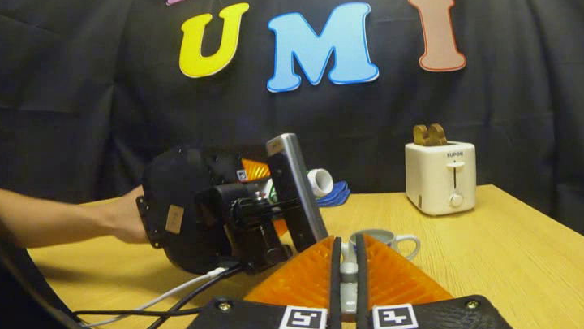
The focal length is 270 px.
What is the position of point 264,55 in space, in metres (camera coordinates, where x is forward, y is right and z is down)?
(0.772, -0.101, -0.395)

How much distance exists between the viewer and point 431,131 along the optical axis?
53.0cm

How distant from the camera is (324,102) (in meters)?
0.74

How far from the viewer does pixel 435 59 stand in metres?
0.60

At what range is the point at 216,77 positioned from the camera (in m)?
0.84

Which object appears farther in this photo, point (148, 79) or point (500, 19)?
point (148, 79)

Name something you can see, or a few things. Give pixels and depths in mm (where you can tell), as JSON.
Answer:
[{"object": "cable", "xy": [144, 306]}, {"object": "table", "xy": [509, 266], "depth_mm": 217}, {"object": "lid", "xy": [348, 270]}, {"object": "toaster", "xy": [441, 176], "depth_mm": 445}]

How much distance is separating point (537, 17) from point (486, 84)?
1.015 ft

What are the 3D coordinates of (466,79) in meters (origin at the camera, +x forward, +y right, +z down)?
(0.583, 0.503, -0.269)

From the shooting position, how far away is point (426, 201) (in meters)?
0.48

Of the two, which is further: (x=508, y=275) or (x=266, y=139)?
(x=266, y=139)

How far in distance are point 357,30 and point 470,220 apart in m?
0.67

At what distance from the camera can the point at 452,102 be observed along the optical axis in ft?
2.02

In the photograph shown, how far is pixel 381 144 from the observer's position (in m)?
0.71

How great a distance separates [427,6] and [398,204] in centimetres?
68.4

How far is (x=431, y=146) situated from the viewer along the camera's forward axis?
51.8 cm

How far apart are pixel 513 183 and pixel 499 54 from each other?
445 mm

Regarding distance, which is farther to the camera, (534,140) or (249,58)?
(249,58)
